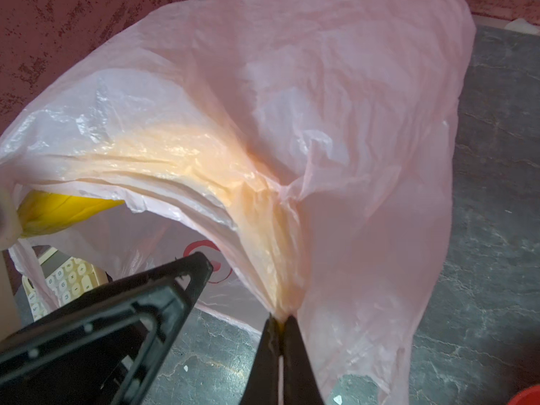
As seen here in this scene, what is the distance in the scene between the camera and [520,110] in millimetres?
281

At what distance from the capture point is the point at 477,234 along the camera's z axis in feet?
0.88

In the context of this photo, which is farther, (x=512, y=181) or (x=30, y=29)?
(x=30, y=29)

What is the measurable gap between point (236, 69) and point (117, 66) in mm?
52

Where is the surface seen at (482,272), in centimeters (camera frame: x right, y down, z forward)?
(23.2, 7.1, 25.9)

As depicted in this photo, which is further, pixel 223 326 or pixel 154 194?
pixel 223 326

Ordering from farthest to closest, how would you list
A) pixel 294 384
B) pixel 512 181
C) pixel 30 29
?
pixel 30 29 → pixel 512 181 → pixel 294 384

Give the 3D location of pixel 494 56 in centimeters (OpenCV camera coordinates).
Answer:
(29.1, -17.6, 30.3)

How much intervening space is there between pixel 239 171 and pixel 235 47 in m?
0.06

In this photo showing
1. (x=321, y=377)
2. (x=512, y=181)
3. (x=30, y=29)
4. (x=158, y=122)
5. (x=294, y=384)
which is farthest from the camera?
(x=30, y=29)

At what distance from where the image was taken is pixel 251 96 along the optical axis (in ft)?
0.33

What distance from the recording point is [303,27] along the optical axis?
0.11 meters

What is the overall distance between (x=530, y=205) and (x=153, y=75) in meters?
0.38

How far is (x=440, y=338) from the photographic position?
0.842 feet

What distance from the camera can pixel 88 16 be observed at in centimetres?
40.6

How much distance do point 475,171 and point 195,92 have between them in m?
0.33

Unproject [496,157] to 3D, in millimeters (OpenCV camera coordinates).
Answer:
(267, -49, 278)

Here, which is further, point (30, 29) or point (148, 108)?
point (30, 29)

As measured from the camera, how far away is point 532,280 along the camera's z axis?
246 mm

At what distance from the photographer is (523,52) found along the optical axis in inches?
11.58

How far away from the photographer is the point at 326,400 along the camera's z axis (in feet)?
0.89

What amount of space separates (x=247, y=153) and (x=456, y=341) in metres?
0.30

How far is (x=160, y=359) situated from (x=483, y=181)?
13.88 inches
